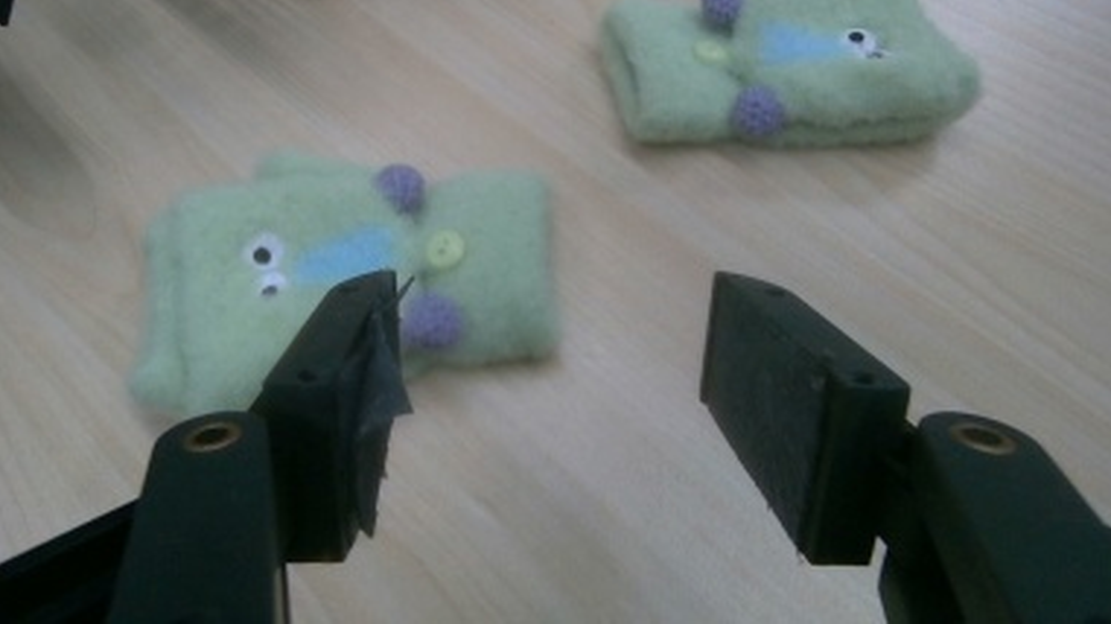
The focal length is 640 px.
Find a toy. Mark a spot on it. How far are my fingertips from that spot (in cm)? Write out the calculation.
Where the fingertips would meet: at (544, 310), depth ≈ 11.2 cm
Toy: at (812, 62), depth ≈ 19.7 cm
Forward = object depth - fingertip depth = 19.7 - 11.2 = 8.5 cm
Right of the fingertips ≈ 9.0 cm
Down from the fingertips ≈ -7.3 cm
Straight-line distance = sqrt(forward^2 + right^2 + down^2) = sqrt(8.5^2 + 9.0^2 + (-7.3)^2) = 14.4 cm
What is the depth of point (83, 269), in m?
0.192
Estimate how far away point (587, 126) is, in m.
0.216
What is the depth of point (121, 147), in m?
0.216
